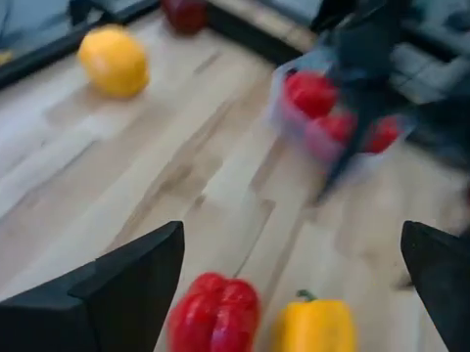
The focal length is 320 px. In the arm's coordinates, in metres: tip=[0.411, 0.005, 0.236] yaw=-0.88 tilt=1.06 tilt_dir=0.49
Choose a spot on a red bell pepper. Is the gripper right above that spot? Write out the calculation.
Red bell pepper: at (214, 316)
Going straight down, the gripper lands at: (204, 339)
Gap right in the picture ≈ 0.006 m
Gap up in the picture ≈ 0.016 m
Picture right, in the arm's axes = (cos(yaw), sin(yaw)) = (cos(-0.88), sin(-0.88)) = (0.637, -0.771)
Picture up, in the arm's axes = (-sin(yaw), cos(yaw)) = (0.771, 0.637)
Move = gap right × picture right + gap up × picture up = 0.006 × (0.637, -0.771) + 0.016 × (0.771, 0.637) = (0.016, 0.006) m
New position = tip + move = (0.411, 0.005) + (0.016, 0.006) = (0.427, 0.011) m
Distance to move = √(0.016² + 0.006²) = 0.017 m
Lined up (within 0.02 m)? 0.017 < 0.02, so yes
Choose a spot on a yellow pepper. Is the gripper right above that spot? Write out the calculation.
Yellow pepper: at (314, 329)
Going straight down, the gripper lands at: (204, 339)
Gap right in the picture ≈ 0.093 m
Gap up in the picture ≈ 0.014 m
Picture right, in the arm's axes = (cos(yaw), sin(yaw)) = (cos(-0.88), sin(-0.88)) = (0.637, -0.771)
Picture up, in the arm's axes = (-sin(yaw), cos(yaw)) = (0.771, 0.637)
Move = gap right × picture right + gap up × picture up = 0.093 × (0.637, -0.771) + 0.014 × (0.771, 0.637) = (0.070, -0.063) m
New position = tip + move = (0.411, 0.005) + (0.070, -0.063) = (0.481, -0.058) m
Distance to move = √(0.070² + (-0.063)²) = 0.094 m
Lined up (within 0.02 m)? 0.094 ≥ 0.02, so no
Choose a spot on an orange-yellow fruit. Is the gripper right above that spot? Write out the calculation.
Orange-yellow fruit: at (112, 55)
Going straight down, the gripper lands at: (204, 339)
Gap right in the picture ≈ -0.155 m
Gap up in the picture ≈ 0.315 m
Picture right, in the arm's axes = (cos(yaw), sin(yaw)) = (cos(-0.88), sin(-0.88)) = (0.637, -0.771)
Picture up, in the arm's axes = (-sin(yaw), cos(yaw)) = (0.771, 0.637)
Move = gap right × picture right + gap up × picture up = -0.155 × (0.637, -0.771) + 0.315 × (0.771, 0.637) = (0.144, 0.320) m
New position = tip + move = (0.411, 0.005) + (0.144, 0.320) = (0.555, 0.325) m
Distance to move = √(0.144² + 0.320²) = 0.351 m
Lined up (within 0.02 m)? 0.351 ≥ 0.02, so no
